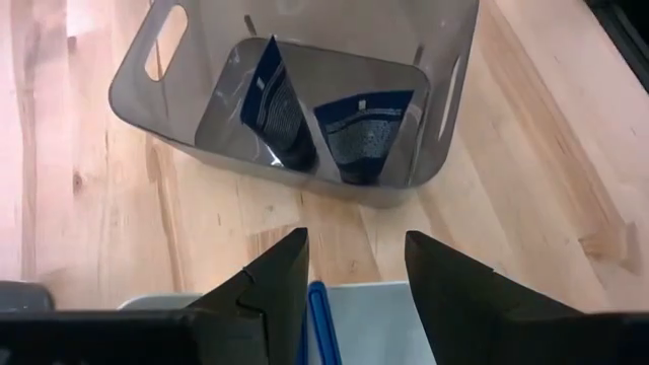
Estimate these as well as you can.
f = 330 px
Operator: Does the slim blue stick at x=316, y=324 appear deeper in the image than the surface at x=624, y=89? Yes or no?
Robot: No
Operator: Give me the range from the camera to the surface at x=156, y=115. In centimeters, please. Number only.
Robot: 22.9
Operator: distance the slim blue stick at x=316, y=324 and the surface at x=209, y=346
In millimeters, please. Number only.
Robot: 141
